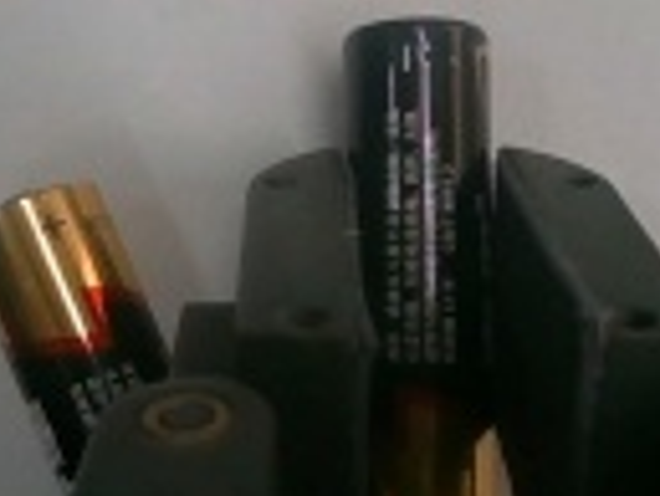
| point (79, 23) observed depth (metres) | 0.117 |
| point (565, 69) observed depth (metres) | 0.116 |
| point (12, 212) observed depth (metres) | 0.104 |
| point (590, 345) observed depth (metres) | 0.073 |
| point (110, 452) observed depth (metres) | 0.068 |
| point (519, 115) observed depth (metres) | 0.115 |
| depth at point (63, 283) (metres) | 0.103 |
